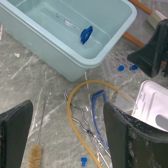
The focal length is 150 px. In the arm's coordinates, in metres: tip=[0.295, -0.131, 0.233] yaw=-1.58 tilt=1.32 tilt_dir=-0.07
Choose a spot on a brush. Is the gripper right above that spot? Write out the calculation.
Brush: pixel (34, 157)
Where the gripper would land: (48, 132)
Error right in the picture ≈ -0.026 m
Error up in the picture ≈ -0.051 m
Picture right, in the arm's axes = (cos(yaw), sin(yaw)) = (cos(-1.58), sin(-1.58)) = (-0.009, -1.000)
Picture up, in the arm's axes = (-sin(yaw), cos(yaw)) = (1.000, -0.009)
Move = error right × picture right + error up × picture up = -0.026 × (-0.009, -1.000) + (-0.051) × (1.000, -0.009) = (-0.051, 0.026) m
Goal = tip + move = (0.295, -0.131) + (-0.051, 0.026) = (0.244, -0.105) m
Length of the move = √((-0.051)² + 0.026²) = 0.057 m
Lined up (within 0.02 m)? 0.057 ≥ 0.02, so no
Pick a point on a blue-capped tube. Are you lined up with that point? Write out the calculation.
Blue-capped tube: pixel (85, 34)
Where the gripper would land: (48, 132)
Error right in the picture ≈ 0.077 m
Error up in the picture ≈ 0.260 m
Picture right, in the arm's axes = (cos(yaw), sin(yaw)) = (cos(-1.58), sin(-1.58)) = (-0.009, -1.000)
Picture up, in the arm's axes = (-sin(yaw), cos(yaw)) = (1.000, -0.009)
Move = error right × picture right + error up × picture up = 0.077 × (-0.009, -1.000) + 0.260 × (1.000, -0.009) = (0.259, -0.079) m
Goal = tip + move = (0.295, -0.131) + (0.259, -0.079) = (0.554, -0.210) m
Length of the move = √(0.259² + (-0.079)²) = 0.271 m
Lined up (within 0.02 m)? 0.271 ≥ 0.02, so no
